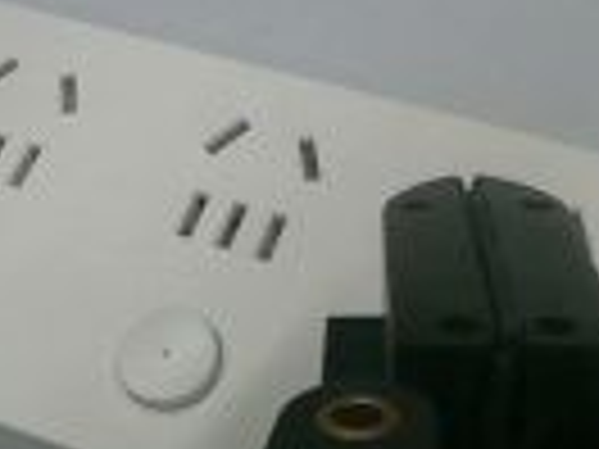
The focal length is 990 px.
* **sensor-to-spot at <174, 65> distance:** 0.166 m
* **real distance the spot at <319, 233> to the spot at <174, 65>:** 0.040 m
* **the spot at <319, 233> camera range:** 0.147 m
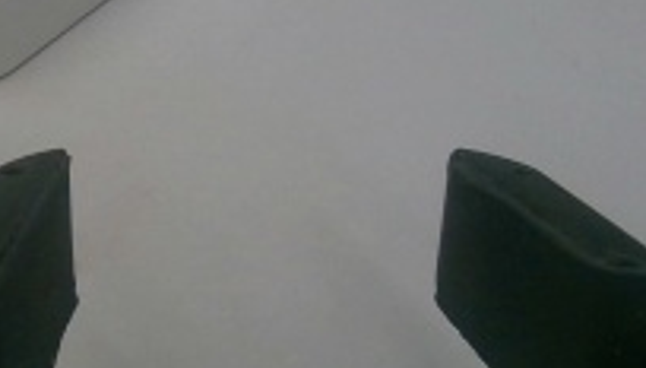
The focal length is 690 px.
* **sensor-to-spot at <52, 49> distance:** 0.225 m
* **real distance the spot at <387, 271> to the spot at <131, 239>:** 0.069 m
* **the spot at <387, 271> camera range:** 0.192 m
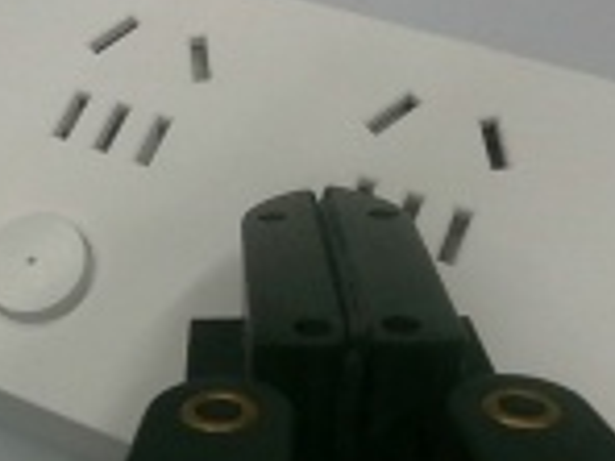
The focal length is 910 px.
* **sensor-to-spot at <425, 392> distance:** 0.081 m
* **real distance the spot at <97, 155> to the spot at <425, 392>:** 0.062 m
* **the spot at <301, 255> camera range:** 0.094 m
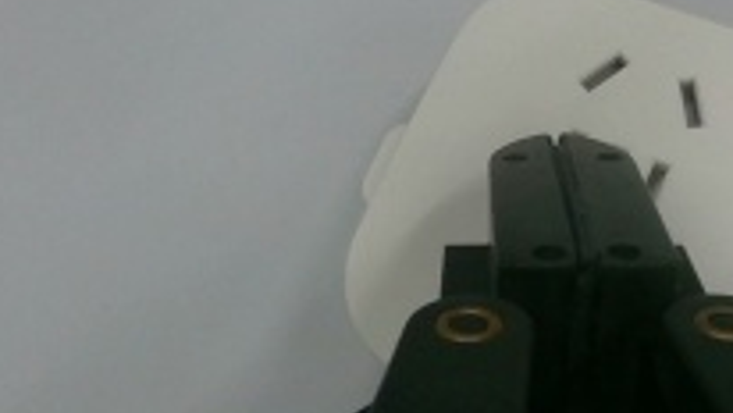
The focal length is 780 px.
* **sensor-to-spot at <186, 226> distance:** 0.157 m
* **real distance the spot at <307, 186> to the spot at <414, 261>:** 0.047 m
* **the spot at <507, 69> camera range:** 0.117 m
